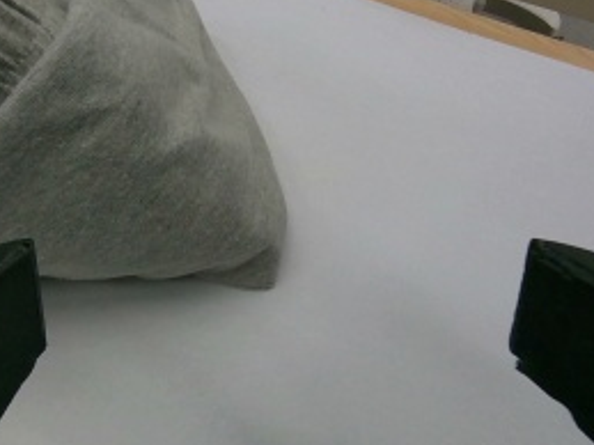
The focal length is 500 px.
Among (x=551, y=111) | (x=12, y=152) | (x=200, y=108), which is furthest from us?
(x=551, y=111)

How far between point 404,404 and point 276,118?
0.524ft

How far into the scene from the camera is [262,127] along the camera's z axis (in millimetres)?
260

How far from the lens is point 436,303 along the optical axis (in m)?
0.199

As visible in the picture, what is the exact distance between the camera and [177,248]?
0.159 meters

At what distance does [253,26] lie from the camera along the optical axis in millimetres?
339

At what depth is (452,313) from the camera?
19.7cm

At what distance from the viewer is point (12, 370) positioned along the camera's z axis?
7.5 centimetres

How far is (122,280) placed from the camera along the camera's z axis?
0.587 feet

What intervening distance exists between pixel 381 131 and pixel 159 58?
148 mm

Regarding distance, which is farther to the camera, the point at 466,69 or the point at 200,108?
the point at 466,69

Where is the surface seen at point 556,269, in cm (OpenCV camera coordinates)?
(4.3, 0.8, 9.0)

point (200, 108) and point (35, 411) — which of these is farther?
point (200, 108)

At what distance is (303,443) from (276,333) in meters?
0.038

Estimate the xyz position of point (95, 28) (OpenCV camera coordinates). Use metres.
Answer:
(-0.054, -0.052, 0.128)

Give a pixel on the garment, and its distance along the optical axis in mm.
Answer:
(90,166), 130 mm

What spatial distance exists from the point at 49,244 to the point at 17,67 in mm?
50

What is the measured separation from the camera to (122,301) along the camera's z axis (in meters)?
0.173
